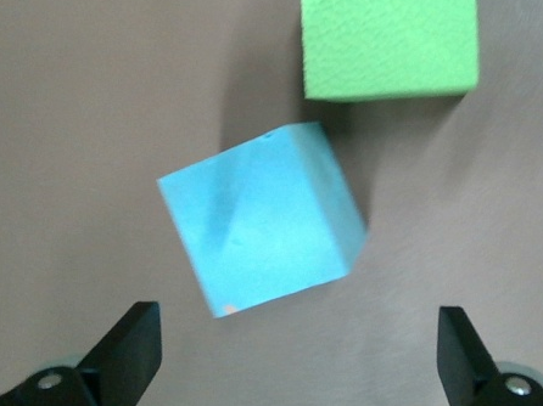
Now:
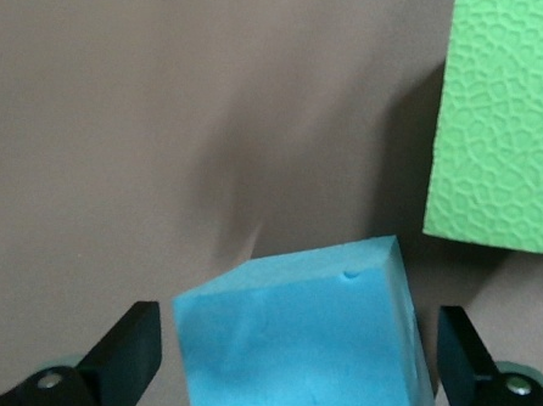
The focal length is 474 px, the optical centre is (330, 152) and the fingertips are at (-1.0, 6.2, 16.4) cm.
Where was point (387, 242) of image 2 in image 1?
[307, 123]
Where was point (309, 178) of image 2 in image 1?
[249, 93]
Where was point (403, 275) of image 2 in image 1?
[325, 148]
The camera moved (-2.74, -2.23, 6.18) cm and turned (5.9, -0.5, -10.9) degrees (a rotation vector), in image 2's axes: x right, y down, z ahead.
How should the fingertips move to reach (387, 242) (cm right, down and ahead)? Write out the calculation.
In image 1: (307, 123)
Lens distortion: small
With the camera's turn undone = (307, 123) rotated by (-5.9, 0.5, 10.9) degrees = (312, 168)
Parallax in x = 312 − 387 = -75 px
Pixels from centre = 312 − 330 = -18 px
Depth = (focal length × move right − pixels from centre × move ahead) ÷ parallax = (474 × (-2.74) − (-18) × 6.18) ÷ (-75) = (-1298.76 − (-111.24)) ÷ (-75) = -1187.52 ÷ (-75) = 15.8 cm
Right of the camera = (x − centre x) × depth ÷ focal length = (387 − 330) × 15.8 ÷ 474 = 1.9 cm
Down from the camera = (y − centre y) × depth ÷ focal length = (242 − 152) × 15.8 ÷ 474 = 3.0 cm
Offset = (right, down, depth) − fingertips = (1.9, 3.0, 15.8) − (-1.0, 6.2, 16.4) = (2.9, -3.2, -0.6) cm
Between the fingers? no
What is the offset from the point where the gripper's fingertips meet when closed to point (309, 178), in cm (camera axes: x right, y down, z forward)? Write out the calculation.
In image 1: (249, 93)
Lens distortion: small
With the camera's turn undone = (249, 93) rotated by (-5.9, 0.5, 10.9) degrees = (262, 128)
Parallax in y = 128 − 178 = -50 px
Pixels from centre = 128 − 152 = -24 px
Depth = (focal length × move down − pixels from centre × move ahead) ÷ parallax = (474 × (-2.23) − (-24) × 6.18) ÷ (-50) = (-1057.02 − (-148.32)) ÷ (-50) = -908.7 ÷ (-50) = 18.2 cm
Right of the camera = (x − centre x) × depth ÷ focal length = (309 − 330) × 18.2 ÷ 474 = -0.8 cm
Down from the camera = (y − centre y) × depth ÷ focal length = (178 − 152) × 18.2 ÷ 474 = 1.0 cm
Offset = (right, down, depth) − fingertips = (-0.8, 1.0, 18.2) − (-1.0, 6.2, 16.4) = (0.2, -5.2, 1.8) cm
Between the fingers? no
